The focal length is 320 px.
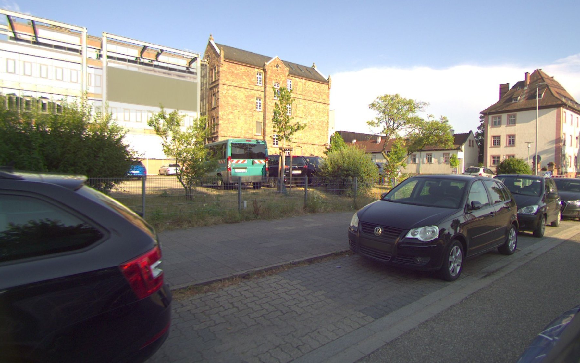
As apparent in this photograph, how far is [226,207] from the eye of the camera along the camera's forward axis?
10084 mm

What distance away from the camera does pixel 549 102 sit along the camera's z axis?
4926 centimetres

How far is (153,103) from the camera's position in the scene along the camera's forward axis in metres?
42.6

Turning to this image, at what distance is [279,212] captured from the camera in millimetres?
9654

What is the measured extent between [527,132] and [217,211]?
59792 mm

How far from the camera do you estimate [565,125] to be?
48.6 m

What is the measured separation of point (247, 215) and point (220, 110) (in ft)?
139

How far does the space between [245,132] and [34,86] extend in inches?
1043

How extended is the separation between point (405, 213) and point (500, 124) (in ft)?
203

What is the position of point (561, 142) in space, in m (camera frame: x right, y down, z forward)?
(41.05, -5.63, 48.58)

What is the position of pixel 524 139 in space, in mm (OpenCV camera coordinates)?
(38199, -6563, 52390)

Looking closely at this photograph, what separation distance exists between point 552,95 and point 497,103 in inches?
306

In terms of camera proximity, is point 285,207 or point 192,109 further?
point 192,109

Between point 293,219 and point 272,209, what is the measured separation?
760mm

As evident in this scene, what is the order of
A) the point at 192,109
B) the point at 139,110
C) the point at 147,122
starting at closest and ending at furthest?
1. the point at 147,122
2. the point at 139,110
3. the point at 192,109

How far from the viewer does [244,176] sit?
896 centimetres

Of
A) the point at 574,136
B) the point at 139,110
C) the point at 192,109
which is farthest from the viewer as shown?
the point at 574,136

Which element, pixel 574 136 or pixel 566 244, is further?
pixel 574 136

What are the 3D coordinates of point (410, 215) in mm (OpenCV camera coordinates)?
(1711, 462, 4606)

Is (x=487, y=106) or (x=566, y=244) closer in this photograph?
(x=566, y=244)

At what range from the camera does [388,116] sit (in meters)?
18.7

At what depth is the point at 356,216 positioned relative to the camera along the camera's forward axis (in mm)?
5404

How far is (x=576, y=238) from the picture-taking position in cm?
767
